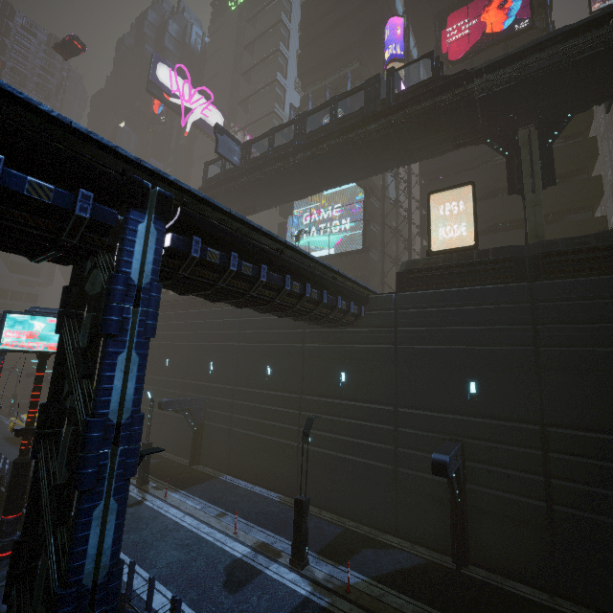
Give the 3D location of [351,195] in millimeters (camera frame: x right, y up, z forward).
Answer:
(4664, 11584, 32094)

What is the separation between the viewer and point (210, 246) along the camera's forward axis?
9.12 m

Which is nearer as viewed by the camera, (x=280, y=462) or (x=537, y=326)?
(x=537, y=326)

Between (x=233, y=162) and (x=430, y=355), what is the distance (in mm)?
22419

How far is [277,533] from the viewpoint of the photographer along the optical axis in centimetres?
1450

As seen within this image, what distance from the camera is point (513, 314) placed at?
13.5 meters

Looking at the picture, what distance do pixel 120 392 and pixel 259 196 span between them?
25706 mm

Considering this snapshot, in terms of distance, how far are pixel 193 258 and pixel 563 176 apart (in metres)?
28.5

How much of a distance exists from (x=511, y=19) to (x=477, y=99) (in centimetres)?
1473

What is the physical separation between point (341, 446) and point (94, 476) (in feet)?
43.4

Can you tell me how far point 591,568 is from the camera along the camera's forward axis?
11.0 meters

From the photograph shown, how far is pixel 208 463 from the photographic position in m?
22.8

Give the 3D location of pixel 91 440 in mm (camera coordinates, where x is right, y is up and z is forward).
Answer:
(-4237, -2633, 6039)

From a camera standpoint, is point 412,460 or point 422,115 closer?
point 412,460

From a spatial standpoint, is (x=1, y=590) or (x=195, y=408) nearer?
(x=1, y=590)

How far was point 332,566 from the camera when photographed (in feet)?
40.4

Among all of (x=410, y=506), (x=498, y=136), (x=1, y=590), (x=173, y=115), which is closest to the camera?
(x=1, y=590)

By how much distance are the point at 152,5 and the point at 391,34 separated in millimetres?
82624

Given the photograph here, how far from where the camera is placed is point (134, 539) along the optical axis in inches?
528

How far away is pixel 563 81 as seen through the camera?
16.1 m

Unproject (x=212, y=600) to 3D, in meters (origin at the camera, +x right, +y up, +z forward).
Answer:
(-3.17, -9.87, 10.30)

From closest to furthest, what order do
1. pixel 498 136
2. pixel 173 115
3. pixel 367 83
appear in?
1. pixel 498 136
2. pixel 367 83
3. pixel 173 115

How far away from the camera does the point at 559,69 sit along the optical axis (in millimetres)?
15469
